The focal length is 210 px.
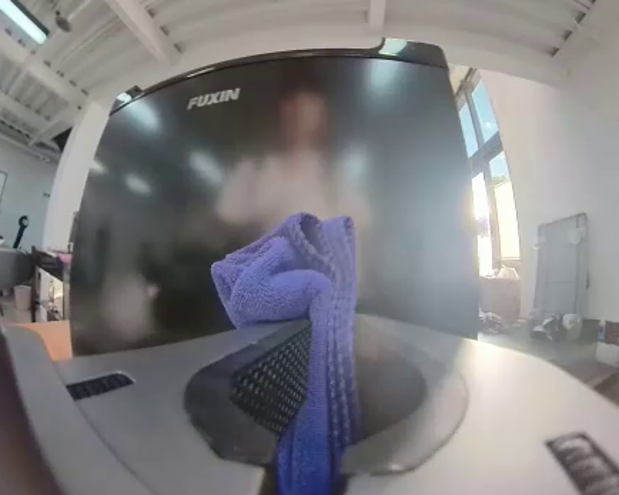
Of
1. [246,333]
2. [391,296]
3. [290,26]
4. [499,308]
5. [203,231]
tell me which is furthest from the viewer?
[499,308]

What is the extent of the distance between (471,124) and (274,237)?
5069 mm

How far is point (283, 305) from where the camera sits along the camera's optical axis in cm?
10.4

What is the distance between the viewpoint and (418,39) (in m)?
1.070

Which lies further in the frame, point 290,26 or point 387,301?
point 290,26

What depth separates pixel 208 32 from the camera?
4.083ft

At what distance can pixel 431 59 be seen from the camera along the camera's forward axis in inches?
4.72

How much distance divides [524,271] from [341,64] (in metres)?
3.183

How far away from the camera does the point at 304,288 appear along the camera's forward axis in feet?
0.334

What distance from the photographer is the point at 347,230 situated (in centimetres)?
10.7

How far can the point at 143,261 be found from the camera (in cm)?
15.2

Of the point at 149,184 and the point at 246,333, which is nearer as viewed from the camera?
the point at 246,333

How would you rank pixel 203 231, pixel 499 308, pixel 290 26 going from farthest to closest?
pixel 499 308 → pixel 290 26 → pixel 203 231

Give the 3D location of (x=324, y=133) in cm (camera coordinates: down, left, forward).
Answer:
(-7.5, -0.9, 12.9)

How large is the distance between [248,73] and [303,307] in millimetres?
182

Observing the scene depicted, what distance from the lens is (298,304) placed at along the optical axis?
10.3 centimetres

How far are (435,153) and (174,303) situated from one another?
206mm

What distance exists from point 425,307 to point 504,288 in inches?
129.86

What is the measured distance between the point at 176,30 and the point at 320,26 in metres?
1.306

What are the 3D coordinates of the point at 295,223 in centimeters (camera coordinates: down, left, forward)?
(-1.2, 0.7, 10.8)

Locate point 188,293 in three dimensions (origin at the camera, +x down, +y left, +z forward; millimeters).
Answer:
(33, 82, 141)

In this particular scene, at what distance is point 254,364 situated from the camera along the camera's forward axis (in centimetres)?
7.2

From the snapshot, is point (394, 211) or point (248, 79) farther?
point (248, 79)
